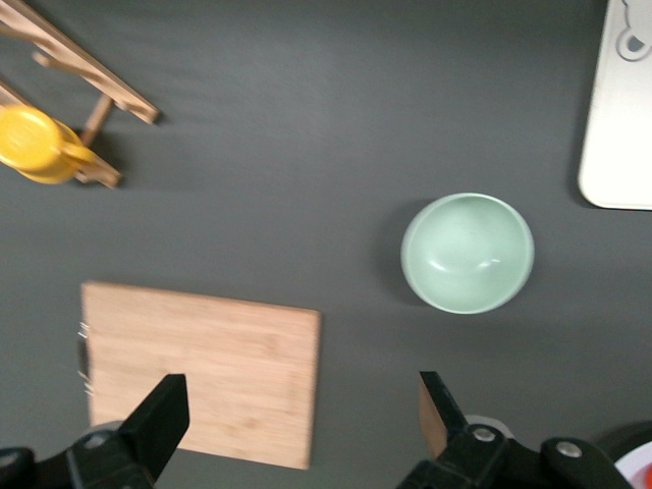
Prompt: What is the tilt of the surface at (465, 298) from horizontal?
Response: About 59°

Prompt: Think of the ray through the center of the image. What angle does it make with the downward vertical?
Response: About 14°

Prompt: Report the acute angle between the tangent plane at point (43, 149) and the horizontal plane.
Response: About 26°

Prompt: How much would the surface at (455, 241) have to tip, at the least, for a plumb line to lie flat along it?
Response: About 88°

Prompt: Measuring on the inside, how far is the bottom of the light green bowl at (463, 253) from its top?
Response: About 5cm

